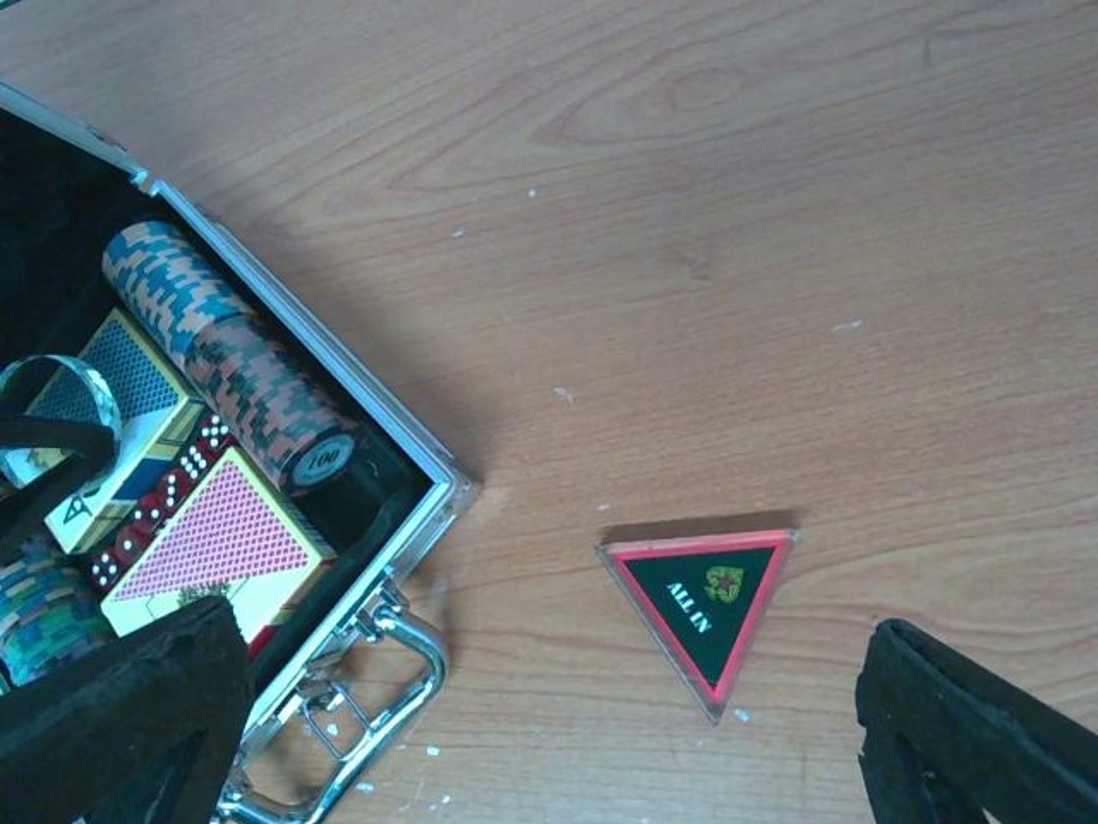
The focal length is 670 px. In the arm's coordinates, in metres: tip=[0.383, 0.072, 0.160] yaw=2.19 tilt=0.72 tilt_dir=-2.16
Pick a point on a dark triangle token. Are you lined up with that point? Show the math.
Dark triangle token: at (699, 591)
Going straight down, the gripper lands at: (688, 576)
Error right in the image ≈ 0.003 m
Error up in the image ≈ -0.005 m
Image right, in the arm's axes = (cos(yaw), sin(yaw)) = (cos(2.19), sin(2.19)) = (-0.580, 0.814)
Image up, in the arm's axes = (-sin(yaw), cos(yaw)) = (-0.814, -0.580)
Move = error right × image right + error up × image up = 0.003 × (-0.580, 0.814) + (-0.005) × (-0.814, -0.580) = (0.002, 0.005) m
New position = tip + move = (0.383, 0.072) + (0.002, 0.005) = (0.385, 0.077) m
Length of the move = √(0.002² + 0.005²) = 0.005 m
Lined up (within 0.02 m)? 0.005 < 0.02, so yes
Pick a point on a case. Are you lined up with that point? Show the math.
Case: at (383, 514)
Going straight down, the gripper lands at: (688, 576)
Error right in the image ≈ -0.099 m
Error up in the image ≈ 0.021 m
Image right, in the arm's axes = (cos(yaw), sin(yaw)) = (cos(2.19), sin(2.19)) = (-0.580, 0.814)
Image up, in the arm's axes = (-sin(yaw), cos(yaw)) = (-0.814, -0.580)
Move = error right × image right + error up × image up = -0.099 × (-0.580, 0.814) + 0.021 × (-0.814, -0.580) = (0.040, -0.093) m
New position = tip + move = (0.383, 0.072) + (0.040, -0.093) = (0.423, -0.021) m
Length of the move = √(0.040² + (-0.093)²) = 0.101 m
Lined up (within 0.02 m)? 0.101 ≥ 0.02, so no
